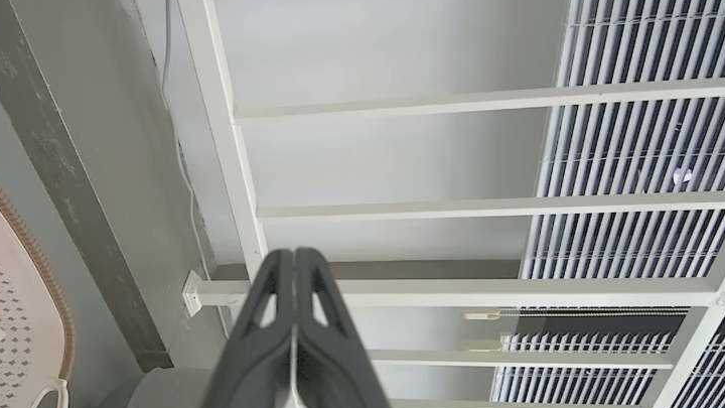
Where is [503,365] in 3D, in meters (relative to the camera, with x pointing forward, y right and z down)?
(1.071, 0.294, 0.339)

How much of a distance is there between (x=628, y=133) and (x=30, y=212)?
892 mm

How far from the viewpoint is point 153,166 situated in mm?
837

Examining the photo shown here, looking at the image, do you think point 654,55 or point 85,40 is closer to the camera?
point 85,40

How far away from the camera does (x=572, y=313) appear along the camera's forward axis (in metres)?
1.091

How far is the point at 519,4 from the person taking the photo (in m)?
0.890

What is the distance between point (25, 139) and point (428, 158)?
29.30 inches

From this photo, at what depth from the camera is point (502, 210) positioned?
2.723 feet

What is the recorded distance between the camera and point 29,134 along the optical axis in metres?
0.585

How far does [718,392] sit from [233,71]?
1.317 metres

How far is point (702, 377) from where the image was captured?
1.208 m

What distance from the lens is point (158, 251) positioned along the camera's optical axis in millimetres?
842

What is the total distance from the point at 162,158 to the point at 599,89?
2.311 ft

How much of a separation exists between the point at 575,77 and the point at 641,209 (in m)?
0.233

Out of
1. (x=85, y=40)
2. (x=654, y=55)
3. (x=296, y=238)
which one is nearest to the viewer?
(x=85, y=40)

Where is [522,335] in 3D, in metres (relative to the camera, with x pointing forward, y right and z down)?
(1.143, 0.350, 0.294)

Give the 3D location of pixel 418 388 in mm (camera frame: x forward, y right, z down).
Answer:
(1274, 143, 474)

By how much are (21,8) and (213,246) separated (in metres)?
0.701

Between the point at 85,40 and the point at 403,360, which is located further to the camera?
the point at 403,360

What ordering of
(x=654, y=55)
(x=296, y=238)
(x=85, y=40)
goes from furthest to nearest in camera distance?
1. (x=296, y=238)
2. (x=654, y=55)
3. (x=85, y=40)

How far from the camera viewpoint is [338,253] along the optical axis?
3.905 ft

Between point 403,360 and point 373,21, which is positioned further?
point 403,360

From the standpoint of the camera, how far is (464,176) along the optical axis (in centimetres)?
108.7
